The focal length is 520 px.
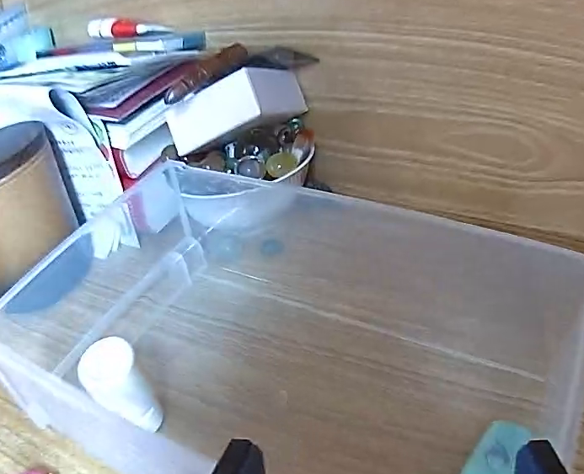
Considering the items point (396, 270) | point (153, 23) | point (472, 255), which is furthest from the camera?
point (153, 23)

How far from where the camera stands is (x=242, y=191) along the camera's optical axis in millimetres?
305

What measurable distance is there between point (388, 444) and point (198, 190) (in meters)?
0.193

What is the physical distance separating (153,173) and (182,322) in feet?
0.306

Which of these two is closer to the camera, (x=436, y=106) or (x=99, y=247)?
(x=99, y=247)

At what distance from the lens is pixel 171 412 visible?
26.0 centimetres

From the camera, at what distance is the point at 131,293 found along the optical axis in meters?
0.313

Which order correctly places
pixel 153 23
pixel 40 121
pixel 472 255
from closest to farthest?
pixel 472 255 < pixel 40 121 < pixel 153 23

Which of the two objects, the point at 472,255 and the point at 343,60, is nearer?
the point at 472,255

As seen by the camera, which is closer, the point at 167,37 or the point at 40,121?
the point at 40,121

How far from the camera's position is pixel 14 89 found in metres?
0.310

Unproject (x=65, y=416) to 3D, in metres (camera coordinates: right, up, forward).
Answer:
(-0.106, -0.076, 0.211)

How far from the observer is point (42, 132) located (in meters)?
0.319

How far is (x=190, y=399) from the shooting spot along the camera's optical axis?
0.266 metres

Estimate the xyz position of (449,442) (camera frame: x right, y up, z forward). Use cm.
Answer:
(7.2, -9.6, 22.1)

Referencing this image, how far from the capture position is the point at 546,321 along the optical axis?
0.769 feet

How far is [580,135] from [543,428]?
0.643ft

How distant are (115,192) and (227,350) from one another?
15.6 centimetres

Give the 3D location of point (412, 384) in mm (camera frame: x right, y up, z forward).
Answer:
(61, -75, 253)

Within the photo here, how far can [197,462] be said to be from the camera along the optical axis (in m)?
0.152

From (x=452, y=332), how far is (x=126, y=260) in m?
0.195

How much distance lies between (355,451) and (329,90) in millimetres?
253

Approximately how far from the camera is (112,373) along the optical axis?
0.710 feet
